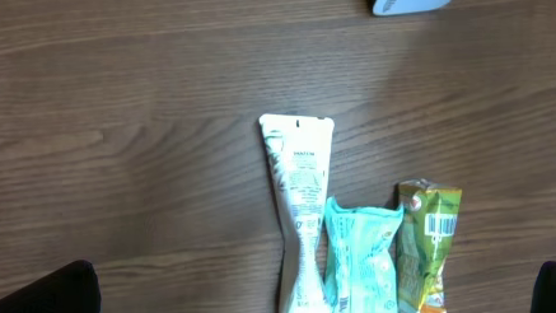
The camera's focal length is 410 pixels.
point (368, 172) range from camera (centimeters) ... 42.3
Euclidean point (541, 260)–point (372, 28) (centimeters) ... 31.3
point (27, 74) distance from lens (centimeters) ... 40.0
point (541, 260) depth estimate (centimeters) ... 43.4
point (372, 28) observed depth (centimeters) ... 43.0
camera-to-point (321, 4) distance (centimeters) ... 42.7
